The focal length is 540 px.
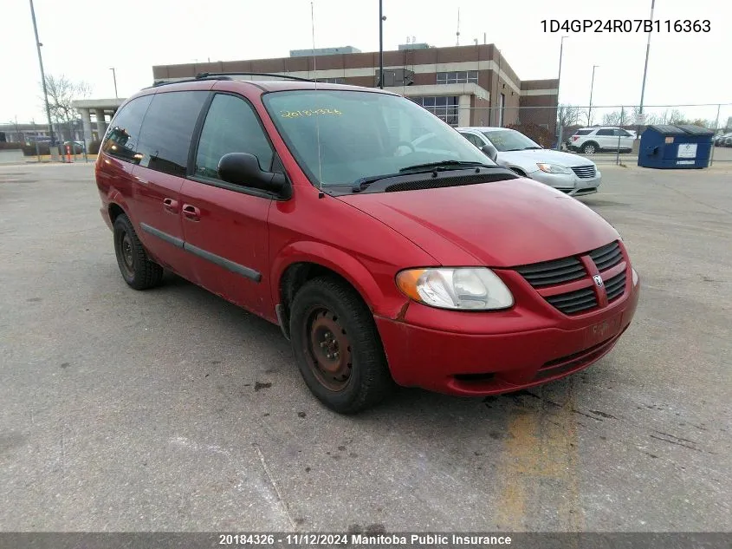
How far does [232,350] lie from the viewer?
12.5 feet

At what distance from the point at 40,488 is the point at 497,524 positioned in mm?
1970

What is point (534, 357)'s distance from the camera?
2.44 meters

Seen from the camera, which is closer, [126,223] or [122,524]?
[122,524]

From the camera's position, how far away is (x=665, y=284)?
5312 mm

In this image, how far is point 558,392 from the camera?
3.16 m

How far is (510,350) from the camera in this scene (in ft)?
7.82

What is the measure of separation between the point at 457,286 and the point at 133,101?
13.2 feet

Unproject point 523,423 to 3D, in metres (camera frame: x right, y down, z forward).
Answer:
(0.83, 0.79, 2.86)

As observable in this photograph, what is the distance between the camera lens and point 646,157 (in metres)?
20.6

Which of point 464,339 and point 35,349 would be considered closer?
point 464,339

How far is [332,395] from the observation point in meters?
2.92

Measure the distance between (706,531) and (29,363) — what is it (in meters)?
3.93

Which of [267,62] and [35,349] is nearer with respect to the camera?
[35,349]

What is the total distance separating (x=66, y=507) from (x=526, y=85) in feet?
260

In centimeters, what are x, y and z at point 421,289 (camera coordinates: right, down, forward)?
(25, 7, 243)

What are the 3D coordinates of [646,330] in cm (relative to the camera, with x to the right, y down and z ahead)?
(213, 42, 411)

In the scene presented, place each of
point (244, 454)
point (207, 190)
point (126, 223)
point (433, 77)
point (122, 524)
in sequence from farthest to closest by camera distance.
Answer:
1. point (433, 77)
2. point (126, 223)
3. point (207, 190)
4. point (244, 454)
5. point (122, 524)

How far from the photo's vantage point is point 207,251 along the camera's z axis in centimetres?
372

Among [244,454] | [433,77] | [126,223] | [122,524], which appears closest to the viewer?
[122,524]

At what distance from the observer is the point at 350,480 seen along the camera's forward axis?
2422 millimetres

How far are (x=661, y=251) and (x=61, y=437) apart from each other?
21.6 ft
